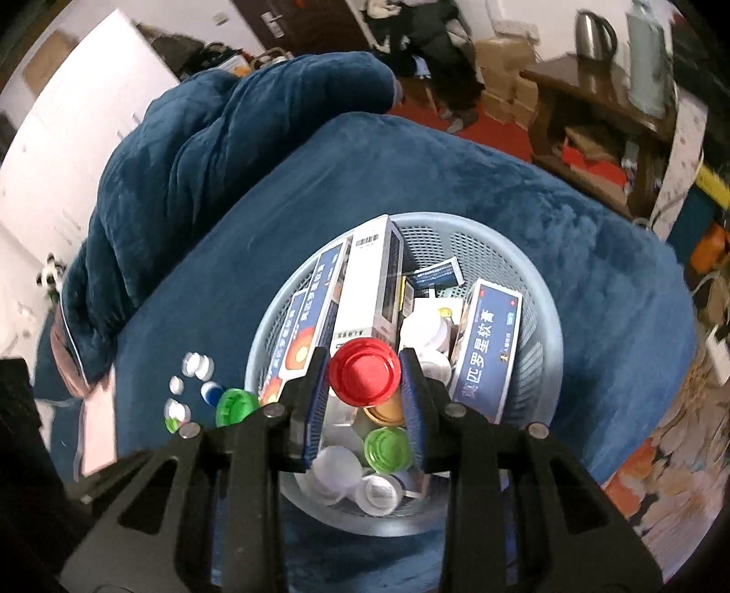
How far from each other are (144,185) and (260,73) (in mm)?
425

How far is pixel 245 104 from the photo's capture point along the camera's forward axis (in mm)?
541

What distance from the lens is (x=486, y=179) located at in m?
0.313

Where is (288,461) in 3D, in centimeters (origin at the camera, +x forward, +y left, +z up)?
(6.4, 2.0, -4.6)

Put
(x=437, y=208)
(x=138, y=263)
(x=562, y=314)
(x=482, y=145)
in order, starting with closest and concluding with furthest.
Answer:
(x=562, y=314), (x=437, y=208), (x=482, y=145), (x=138, y=263)

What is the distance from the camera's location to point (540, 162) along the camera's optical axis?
80.8 cm

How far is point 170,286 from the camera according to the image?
1.981 ft

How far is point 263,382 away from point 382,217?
7.20 inches

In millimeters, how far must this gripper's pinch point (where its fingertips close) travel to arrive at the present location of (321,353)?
28

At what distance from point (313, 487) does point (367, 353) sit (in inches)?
4.60

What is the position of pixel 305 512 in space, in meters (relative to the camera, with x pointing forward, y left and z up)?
(0.146, 0.038, -0.152)

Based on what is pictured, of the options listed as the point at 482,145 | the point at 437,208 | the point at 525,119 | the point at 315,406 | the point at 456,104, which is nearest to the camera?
the point at 315,406

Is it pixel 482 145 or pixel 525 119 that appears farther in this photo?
pixel 525 119

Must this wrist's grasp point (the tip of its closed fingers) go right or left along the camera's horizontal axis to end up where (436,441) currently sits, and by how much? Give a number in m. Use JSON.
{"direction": "right", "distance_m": 0.019}

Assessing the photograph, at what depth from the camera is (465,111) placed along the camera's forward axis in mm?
1239

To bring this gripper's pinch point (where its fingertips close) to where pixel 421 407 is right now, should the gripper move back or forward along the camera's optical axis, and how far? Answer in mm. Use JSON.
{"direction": "back", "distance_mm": 52}

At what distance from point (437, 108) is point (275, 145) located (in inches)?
47.63

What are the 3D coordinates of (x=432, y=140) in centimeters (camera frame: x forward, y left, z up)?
(40.7, -11.9, 25.0)

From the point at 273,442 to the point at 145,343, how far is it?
2.341ft

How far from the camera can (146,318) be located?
61.2cm

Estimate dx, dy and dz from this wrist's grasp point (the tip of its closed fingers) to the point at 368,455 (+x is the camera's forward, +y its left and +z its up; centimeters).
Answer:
(2.1, -0.4, -6.4)

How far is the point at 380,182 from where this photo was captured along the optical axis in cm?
40.3

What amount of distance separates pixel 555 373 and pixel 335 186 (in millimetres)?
427

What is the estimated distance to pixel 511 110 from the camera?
0.995 m

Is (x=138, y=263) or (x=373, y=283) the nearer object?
(x=373, y=283)

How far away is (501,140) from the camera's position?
3.382 feet

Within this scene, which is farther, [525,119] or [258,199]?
[525,119]
